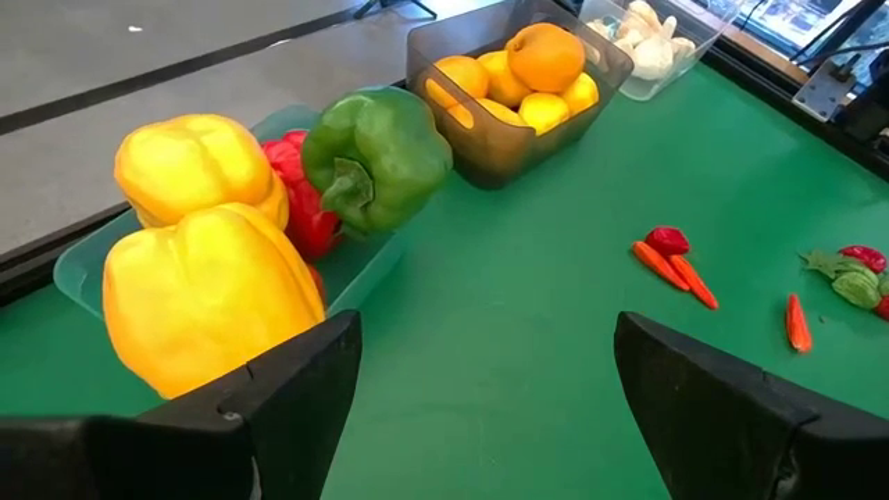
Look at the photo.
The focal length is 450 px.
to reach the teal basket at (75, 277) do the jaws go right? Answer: no
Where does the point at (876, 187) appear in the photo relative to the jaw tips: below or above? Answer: above
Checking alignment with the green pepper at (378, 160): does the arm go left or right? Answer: left
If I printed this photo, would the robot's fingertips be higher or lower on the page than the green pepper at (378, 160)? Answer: lower
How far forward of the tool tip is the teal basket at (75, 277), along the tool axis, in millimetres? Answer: 107
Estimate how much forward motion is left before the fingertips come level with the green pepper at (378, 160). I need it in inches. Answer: 5.2
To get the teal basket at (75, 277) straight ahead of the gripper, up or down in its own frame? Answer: down
